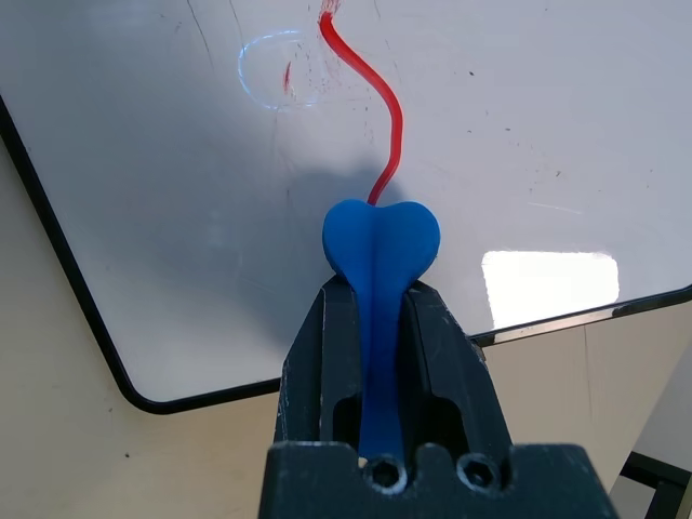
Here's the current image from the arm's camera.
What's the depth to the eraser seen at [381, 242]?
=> 10.8 centimetres
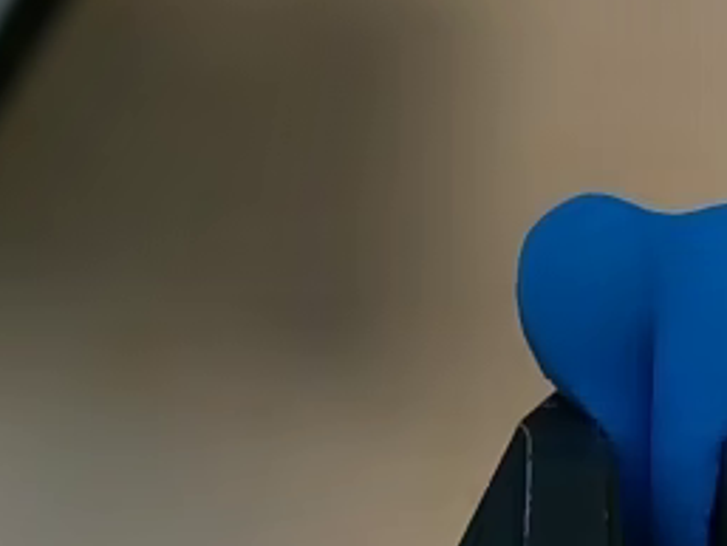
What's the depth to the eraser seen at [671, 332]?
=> 10.4 centimetres
